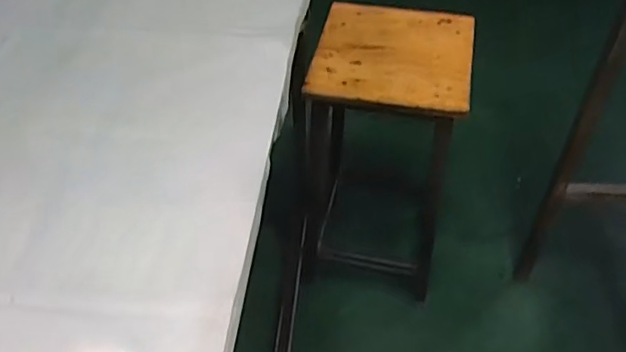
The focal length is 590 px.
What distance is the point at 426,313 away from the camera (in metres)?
1.470

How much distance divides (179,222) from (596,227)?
131.1 cm

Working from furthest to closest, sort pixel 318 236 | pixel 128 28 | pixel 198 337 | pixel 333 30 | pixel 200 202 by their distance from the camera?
pixel 318 236, pixel 333 30, pixel 128 28, pixel 200 202, pixel 198 337

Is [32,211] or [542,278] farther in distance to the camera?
[542,278]

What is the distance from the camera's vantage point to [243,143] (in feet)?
2.481

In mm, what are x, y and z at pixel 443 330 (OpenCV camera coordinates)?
(324, 384, 1459)

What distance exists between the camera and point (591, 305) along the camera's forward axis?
4.626 ft

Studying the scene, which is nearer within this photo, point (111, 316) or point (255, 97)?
point (111, 316)

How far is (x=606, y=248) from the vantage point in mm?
1556

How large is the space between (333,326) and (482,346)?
370 mm

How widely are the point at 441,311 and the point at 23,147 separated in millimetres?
1074

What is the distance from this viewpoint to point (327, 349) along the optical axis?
1399 millimetres

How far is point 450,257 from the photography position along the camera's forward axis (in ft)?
5.133

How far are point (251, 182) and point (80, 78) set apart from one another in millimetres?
369

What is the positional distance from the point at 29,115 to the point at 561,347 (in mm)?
1229

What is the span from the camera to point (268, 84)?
2.740 feet

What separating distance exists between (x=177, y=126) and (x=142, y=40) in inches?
9.64

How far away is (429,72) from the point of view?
3.648ft

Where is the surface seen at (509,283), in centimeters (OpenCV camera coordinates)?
(50.3, 27.5, 150.0)

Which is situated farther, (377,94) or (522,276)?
(522,276)

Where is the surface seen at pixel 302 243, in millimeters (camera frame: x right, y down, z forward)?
(-26, 163, 1420)

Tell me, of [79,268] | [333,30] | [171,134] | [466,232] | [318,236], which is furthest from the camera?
[466,232]

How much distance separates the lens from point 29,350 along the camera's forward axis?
557 mm
